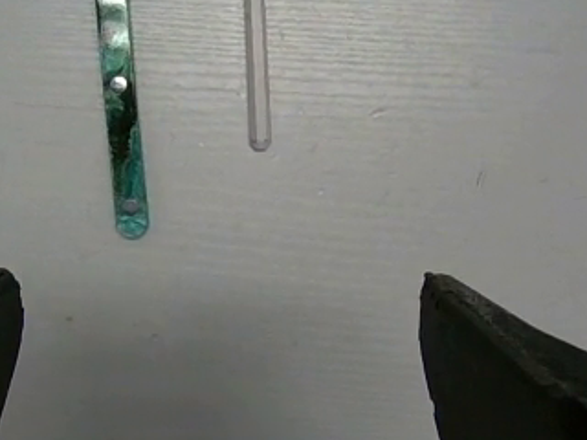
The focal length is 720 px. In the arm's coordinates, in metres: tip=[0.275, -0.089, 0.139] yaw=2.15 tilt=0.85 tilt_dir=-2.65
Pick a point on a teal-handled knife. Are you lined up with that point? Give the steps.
Teal-handled knife: pixel (112, 22)
Where the gripper would land, going straight down: (201, 238)
Offset right in the image ~ -0.033 m
Offset up in the image ~ 0.081 m
Image right, in the arm's axes = (cos(yaw), sin(yaw)) = (cos(2.15), sin(2.15)) = (-0.547, 0.837)
Image up, in the arm's axes = (-sin(yaw), cos(yaw)) = (-0.837, -0.547)
Move = offset right * image right + offset up * image up = -0.033 * (-0.547, 0.837) + 0.081 * (-0.837, -0.547) = (-0.050, -0.072) m
Goal = tip + move = (0.275, -0.089) + (-0.050, -0.072) = (0.225, -0.161) m
Length of the move = sqrt((-0.050)**2 + (-0.072)**2) = 0.088 m
Lined up (within 0.02 m)? 0.088 >= 0.02, so no
